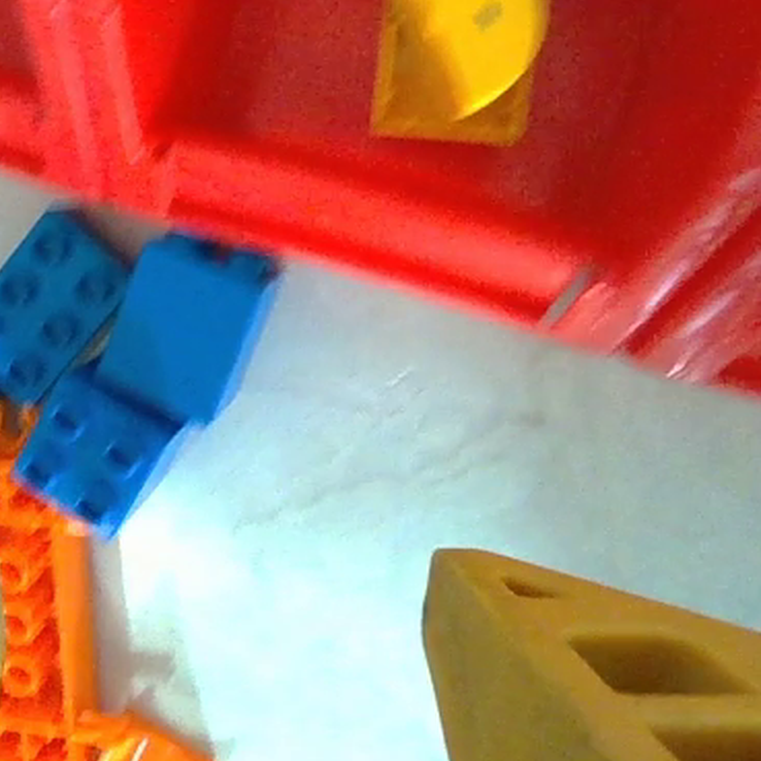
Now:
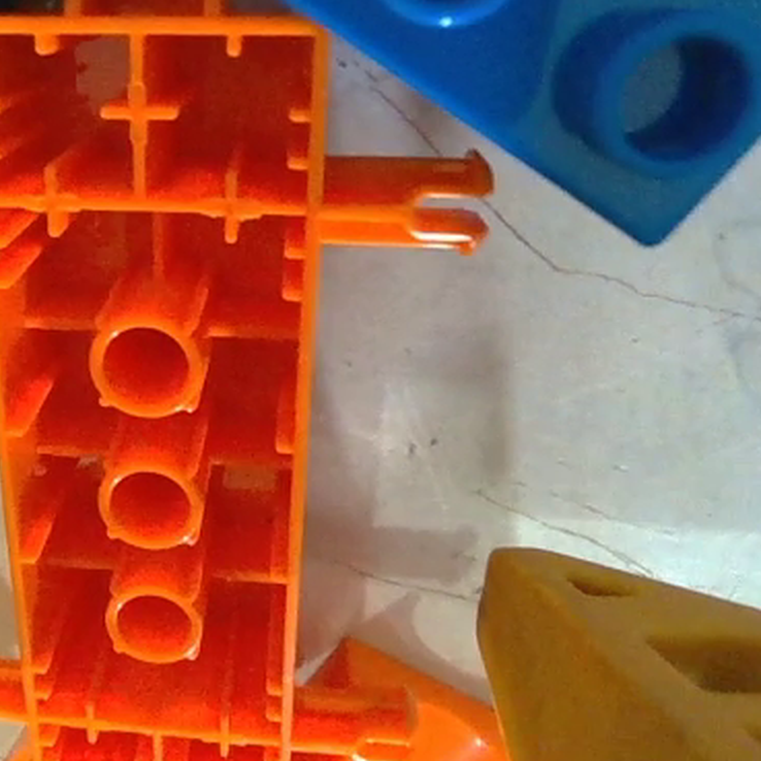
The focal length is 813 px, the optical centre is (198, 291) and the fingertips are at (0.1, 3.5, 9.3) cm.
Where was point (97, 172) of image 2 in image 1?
out of view
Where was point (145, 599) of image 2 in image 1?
[14, 667]
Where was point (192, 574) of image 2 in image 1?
[30, 656]
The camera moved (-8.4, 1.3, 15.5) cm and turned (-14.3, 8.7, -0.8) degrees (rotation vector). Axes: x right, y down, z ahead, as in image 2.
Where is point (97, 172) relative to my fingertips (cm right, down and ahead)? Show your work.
Match in image 1: out of view, so can't triangulate
Depth ≈ 7.3 cm
Right of the camera = (x - centre x) * depth / focal length = (97 - 198) * 7.3 / 813 = -0.9 cm
Down from the camera = (y - centre y) * depth / focal length = (172 - 291) * 7.3 / 813 = -1.1 cm
From the fingertips = (right, down, depth) - fingertips = (-0.9, -1.1, 7.3) - (0.1, 3.5, 9.3) = (-1.0, -4.6, -2.0) cm
If I closed now, would that point be between the fingertips? no
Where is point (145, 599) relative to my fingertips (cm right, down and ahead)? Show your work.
Match in image 1: (14, 667)
Lens distortion: small
Without the rotation = (14, 667) rotated by (14.3, -8.7, 0.8) degrees = (-105, 450)
Parallax in x = -105 - 145 = -250 px
Pixels from centre = -105 - 198 = -303 px
Depth = (focal length * move right - pixels from centre * move ahead) / parallax = (813 * (-8.4) - (-303) * 15.5) / (-250) = (-6829.2 - (-4696.5)) / (-250) = -2132.7 / (-250) = 8.5 cm
Right of the camera = (x - centre x) * depth / focal length = (145 - 198) * 8.5 / 813 = -0.6 cm
Down from the camera = (y - centre y) * depth / focal length = (599 - 291) * 8.5 / 813 = 3.2 cm
From the fingertips = (right, down, depth) - fingertips = (-0.6, 3.2, 8.5) - (0.1, 3.5, 9.3) = (-0.7, -0.3, -0.8) cm
If I closed now, would that point be between the fingertips? yes
